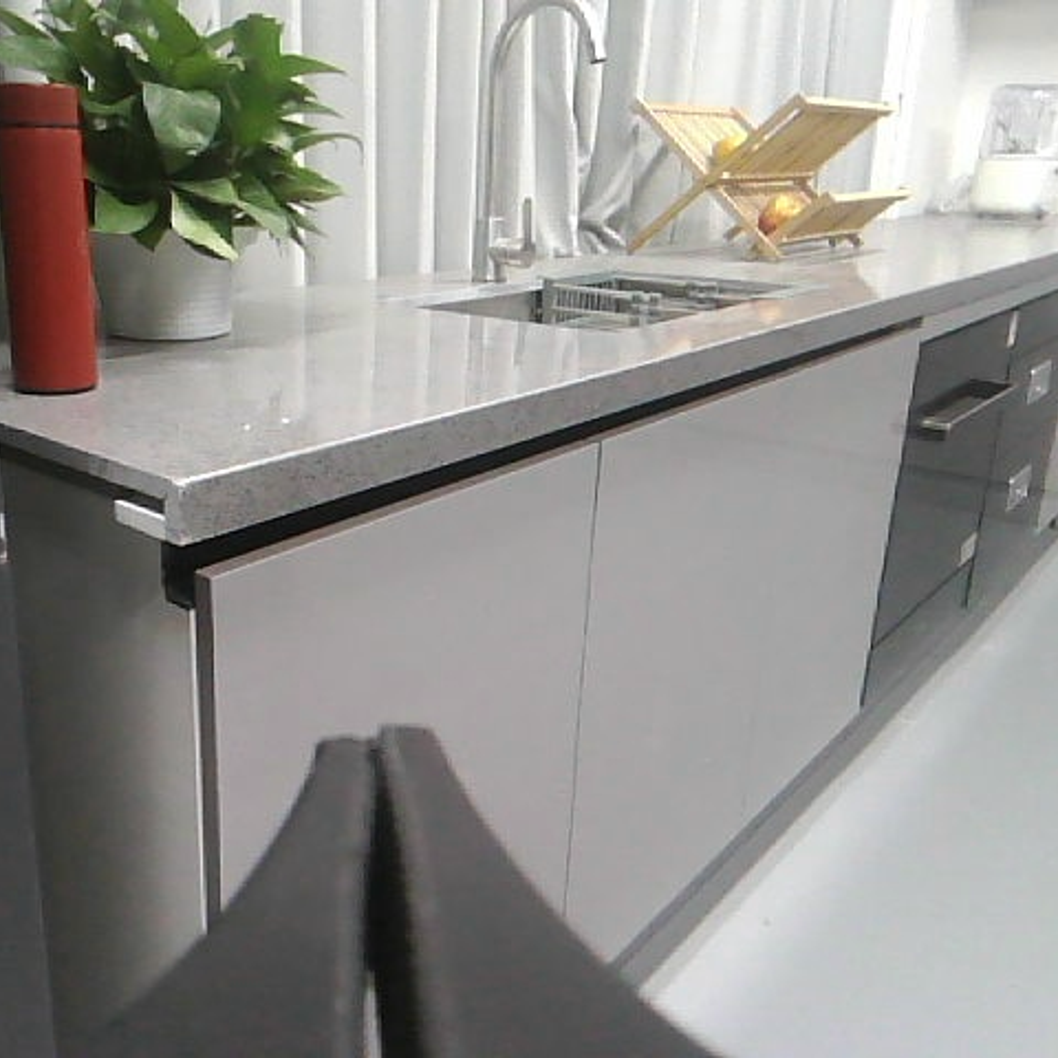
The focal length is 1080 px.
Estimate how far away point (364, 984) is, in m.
0.072
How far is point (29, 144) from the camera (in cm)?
80.5
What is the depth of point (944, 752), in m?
2.069
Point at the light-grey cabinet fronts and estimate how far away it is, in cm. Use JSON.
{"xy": [547, 660], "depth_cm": 102.7}
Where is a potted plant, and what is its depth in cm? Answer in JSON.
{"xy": [170, 175], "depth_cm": 100.9}
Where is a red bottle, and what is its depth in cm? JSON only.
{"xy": [45, 236], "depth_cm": 83.1}
